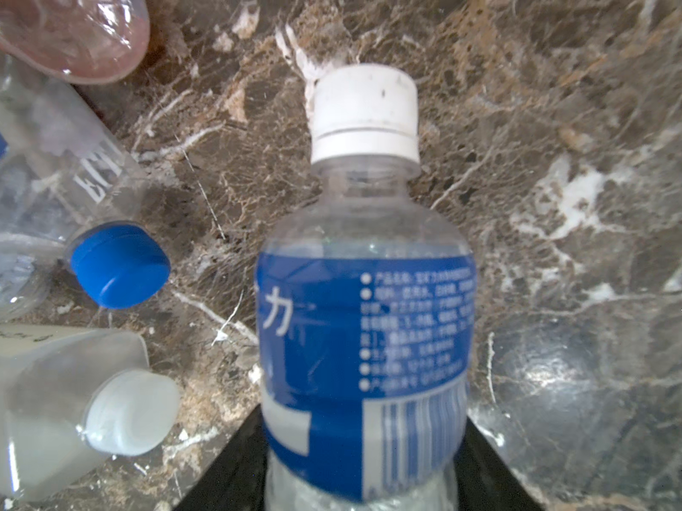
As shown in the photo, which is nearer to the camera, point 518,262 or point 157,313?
point 518,262

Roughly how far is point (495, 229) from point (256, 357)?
4.96 inches

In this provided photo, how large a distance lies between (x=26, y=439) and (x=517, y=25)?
24.2 cm

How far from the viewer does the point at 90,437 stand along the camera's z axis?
0.124m

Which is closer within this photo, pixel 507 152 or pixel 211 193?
pixel 507 152

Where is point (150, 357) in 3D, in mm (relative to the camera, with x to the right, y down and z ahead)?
(-109, 55, 171)

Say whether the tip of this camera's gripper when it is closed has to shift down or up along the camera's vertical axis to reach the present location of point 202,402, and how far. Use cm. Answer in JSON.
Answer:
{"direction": "down", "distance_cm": 2.6}

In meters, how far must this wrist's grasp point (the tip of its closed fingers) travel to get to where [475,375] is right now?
0.057

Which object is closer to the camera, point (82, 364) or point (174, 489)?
point (82, 364)

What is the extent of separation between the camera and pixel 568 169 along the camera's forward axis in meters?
0.102

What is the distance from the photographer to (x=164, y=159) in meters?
0.157

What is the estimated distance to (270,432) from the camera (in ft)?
0.216

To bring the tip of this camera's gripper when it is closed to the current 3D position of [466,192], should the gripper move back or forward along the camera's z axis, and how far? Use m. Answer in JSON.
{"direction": "forward", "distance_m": 0.018}

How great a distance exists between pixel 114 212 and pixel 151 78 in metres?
0.074

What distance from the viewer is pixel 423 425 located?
0.057 meters

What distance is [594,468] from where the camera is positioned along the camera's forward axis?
0.106 meters

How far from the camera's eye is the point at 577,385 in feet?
0.348

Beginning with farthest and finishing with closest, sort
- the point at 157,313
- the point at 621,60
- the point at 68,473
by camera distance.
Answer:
1. the point at 157,313
2. the point at 68,473
3. the point at 621,60

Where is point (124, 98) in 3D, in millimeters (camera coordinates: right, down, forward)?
(-117, -80, 163)

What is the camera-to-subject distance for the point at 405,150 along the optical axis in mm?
73

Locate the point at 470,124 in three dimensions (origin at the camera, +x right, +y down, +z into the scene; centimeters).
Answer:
(5.2, -4.9, 11.1)

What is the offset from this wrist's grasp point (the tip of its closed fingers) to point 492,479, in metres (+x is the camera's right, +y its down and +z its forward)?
(0.028, -0.004, -0.034)

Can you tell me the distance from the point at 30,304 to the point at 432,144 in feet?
0.714

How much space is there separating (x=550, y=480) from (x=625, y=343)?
6.0cm

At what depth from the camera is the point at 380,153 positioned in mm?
70

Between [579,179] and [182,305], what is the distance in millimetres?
192

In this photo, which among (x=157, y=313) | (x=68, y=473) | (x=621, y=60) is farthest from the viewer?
(x=157, y=313)
